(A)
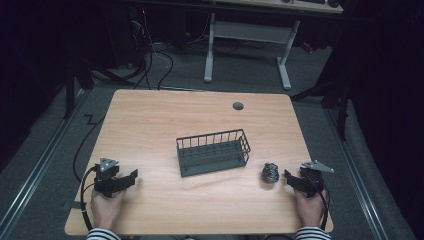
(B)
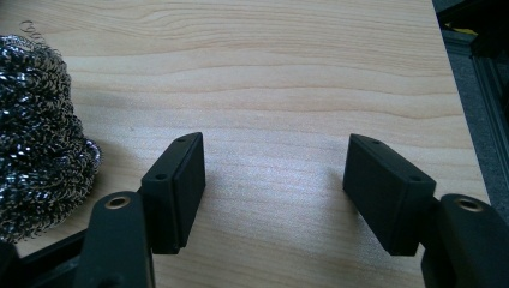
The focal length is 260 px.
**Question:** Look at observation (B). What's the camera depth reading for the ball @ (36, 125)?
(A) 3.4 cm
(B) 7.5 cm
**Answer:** B

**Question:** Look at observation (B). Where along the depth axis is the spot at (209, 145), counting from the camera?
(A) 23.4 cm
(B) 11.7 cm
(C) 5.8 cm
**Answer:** B

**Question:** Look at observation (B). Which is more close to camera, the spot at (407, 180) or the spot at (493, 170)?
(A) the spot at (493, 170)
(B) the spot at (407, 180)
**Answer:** B

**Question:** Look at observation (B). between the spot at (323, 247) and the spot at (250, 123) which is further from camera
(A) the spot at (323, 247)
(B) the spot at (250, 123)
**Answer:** B

